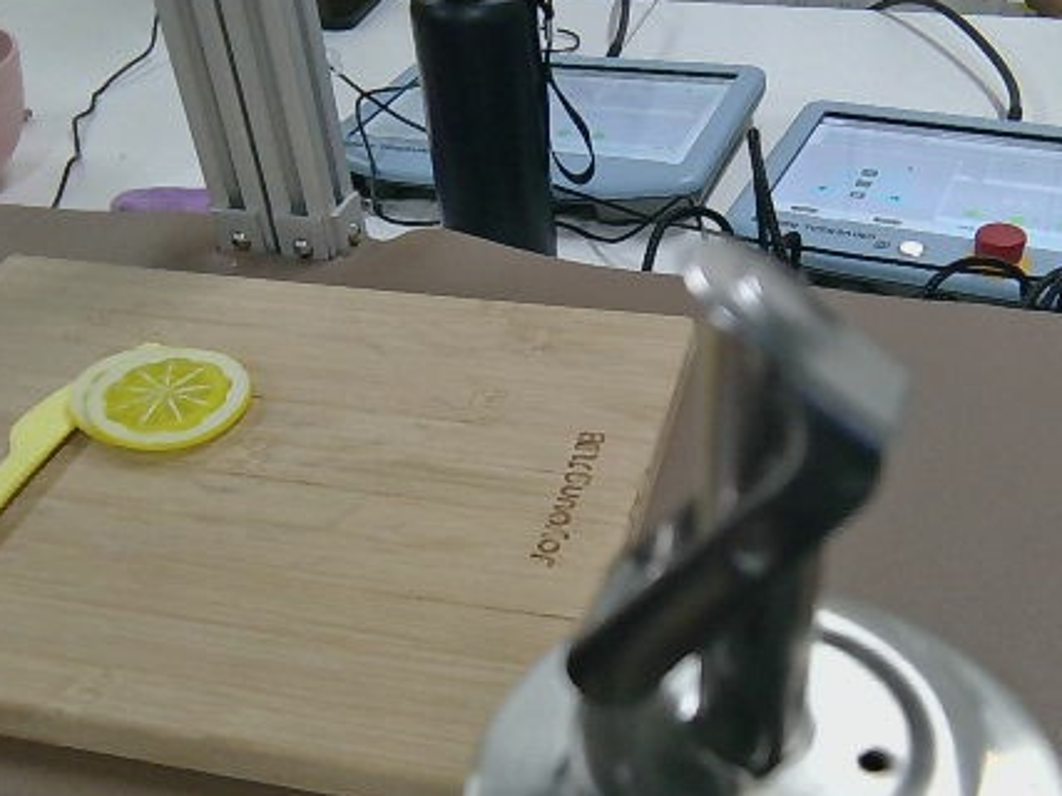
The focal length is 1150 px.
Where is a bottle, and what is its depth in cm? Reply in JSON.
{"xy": [478, 23], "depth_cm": 61.3}
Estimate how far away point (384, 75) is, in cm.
101.6
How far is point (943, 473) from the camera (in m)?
0.422
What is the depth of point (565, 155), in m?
0.800
